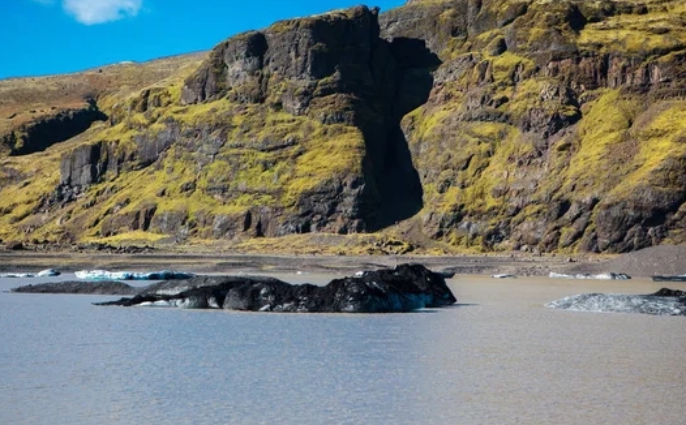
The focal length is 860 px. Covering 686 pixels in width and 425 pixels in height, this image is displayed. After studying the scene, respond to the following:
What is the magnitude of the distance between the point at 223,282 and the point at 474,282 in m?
34.9

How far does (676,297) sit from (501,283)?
28.1m

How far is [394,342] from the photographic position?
24315mm

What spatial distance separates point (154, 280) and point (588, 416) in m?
53.3

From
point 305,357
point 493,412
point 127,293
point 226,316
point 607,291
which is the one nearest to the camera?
point 493,412

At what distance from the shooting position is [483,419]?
14265mm

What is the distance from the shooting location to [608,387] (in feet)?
56.2

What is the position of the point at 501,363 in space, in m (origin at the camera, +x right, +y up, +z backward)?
(3.79, -3.60, -20.45)

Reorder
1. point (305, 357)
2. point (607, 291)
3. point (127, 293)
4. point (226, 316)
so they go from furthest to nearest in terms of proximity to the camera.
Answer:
1. point (607, 291)
2. point (127, 293)
3. point (226, 316)
4. point (305, 357)

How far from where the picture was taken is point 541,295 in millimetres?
50387

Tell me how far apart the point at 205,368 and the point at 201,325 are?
9.61 m

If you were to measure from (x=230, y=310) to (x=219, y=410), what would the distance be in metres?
20.6

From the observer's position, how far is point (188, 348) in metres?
22.3

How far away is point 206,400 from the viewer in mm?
15397

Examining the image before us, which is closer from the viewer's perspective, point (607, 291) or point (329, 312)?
point (329, 312)

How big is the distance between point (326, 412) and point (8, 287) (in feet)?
141

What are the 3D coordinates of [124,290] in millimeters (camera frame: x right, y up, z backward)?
(-11516, -4094, -45216)

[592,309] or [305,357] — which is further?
[592,309]

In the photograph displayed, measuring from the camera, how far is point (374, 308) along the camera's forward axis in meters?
34.7

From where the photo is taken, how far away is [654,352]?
22.5 metres

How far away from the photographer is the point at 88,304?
37809mm

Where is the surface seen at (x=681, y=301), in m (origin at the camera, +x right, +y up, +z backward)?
(14.79, -3.91, -37.38)

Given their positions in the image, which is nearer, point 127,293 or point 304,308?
point 304,308
